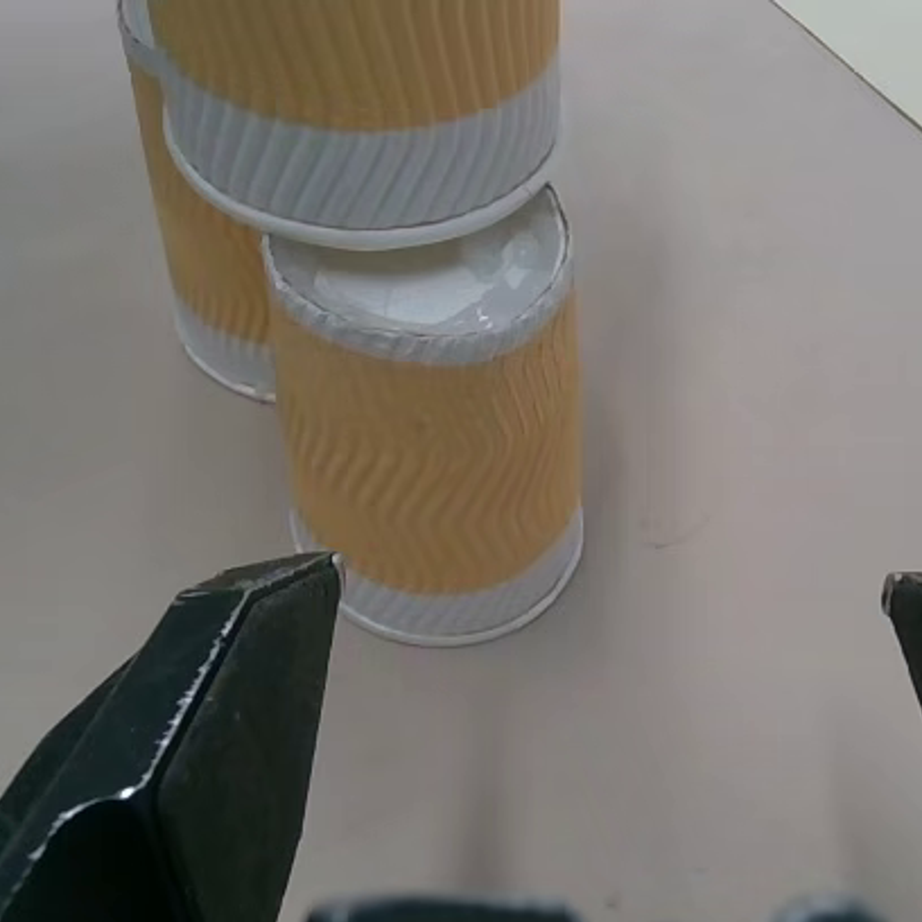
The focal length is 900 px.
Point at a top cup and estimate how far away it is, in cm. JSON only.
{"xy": [342, 123], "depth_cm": 13.3}
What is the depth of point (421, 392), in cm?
15.4
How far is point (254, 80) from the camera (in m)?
0.13
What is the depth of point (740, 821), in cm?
19.2
